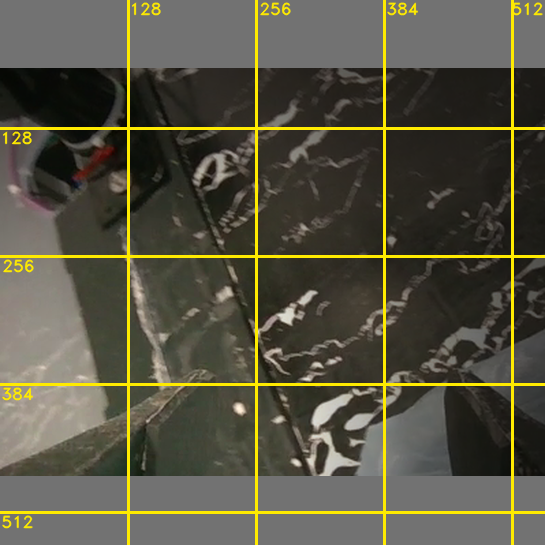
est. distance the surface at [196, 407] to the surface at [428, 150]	24.5 cm
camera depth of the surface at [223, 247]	39.4 cm
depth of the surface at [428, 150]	32.9 cm
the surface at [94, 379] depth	42.0 cm
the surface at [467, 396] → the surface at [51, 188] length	48.4 cm
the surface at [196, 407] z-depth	13.1 cm
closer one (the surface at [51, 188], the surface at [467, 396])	the surface at [467, 396]
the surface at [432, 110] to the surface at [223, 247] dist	15.6 cm
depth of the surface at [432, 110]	33.7 cm
